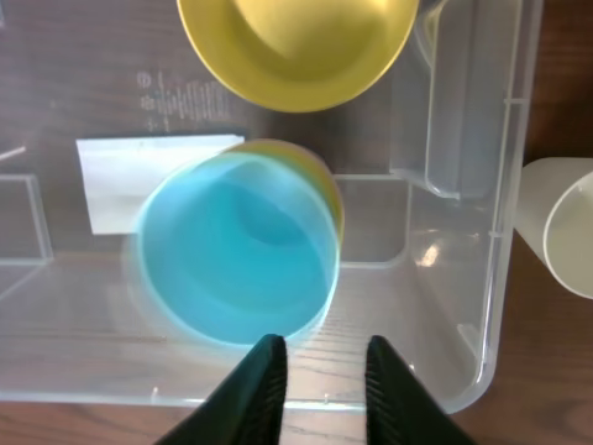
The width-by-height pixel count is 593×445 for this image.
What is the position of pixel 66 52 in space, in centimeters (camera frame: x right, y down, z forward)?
(-15.5, -11.5, 27.9)

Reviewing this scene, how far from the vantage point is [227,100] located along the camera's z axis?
0.905 ft

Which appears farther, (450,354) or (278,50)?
(278,50)

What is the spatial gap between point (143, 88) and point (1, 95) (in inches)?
4.08

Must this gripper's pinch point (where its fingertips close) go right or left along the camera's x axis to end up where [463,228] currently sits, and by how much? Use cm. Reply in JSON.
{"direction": "right", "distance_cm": 7.0}

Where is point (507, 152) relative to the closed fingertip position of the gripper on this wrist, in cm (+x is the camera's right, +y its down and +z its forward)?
(7.3, -6.1, 5.0)

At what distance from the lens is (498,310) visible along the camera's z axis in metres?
0.160

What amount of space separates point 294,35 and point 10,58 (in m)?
0.199

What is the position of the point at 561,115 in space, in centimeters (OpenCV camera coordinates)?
(17.9, -7.2, 25.8)

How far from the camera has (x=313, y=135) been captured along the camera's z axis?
0.911 feet

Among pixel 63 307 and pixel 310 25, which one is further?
pixel 63 307

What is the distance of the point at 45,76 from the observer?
285 mm

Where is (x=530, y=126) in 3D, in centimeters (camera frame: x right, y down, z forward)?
(16.0, -6.5, 26.2)

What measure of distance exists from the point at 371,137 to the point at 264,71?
0.279 feet

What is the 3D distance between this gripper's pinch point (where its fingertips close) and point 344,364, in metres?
0.147

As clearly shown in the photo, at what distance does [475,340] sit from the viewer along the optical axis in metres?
0.170

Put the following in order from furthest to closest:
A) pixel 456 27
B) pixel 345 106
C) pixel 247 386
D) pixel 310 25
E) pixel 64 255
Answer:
pixel 64 255, pixel 345 106, pixel 310 25, pixel 456 27, pixel 247 386

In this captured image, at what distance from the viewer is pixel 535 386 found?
0.318 metres

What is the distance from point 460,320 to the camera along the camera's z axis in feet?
0.612

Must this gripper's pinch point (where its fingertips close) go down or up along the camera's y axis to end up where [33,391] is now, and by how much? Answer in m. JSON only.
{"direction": "down", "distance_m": 0.051}

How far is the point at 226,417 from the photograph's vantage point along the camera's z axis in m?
0.064

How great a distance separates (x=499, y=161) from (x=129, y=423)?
376 millimetres

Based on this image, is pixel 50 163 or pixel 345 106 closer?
pixel 345 106

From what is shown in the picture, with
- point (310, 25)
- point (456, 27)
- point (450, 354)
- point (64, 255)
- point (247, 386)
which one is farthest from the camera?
point (64, 255)

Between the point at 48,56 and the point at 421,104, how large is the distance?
0.256 meters

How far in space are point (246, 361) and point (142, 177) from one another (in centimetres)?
24.7

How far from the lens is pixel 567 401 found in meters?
0.319
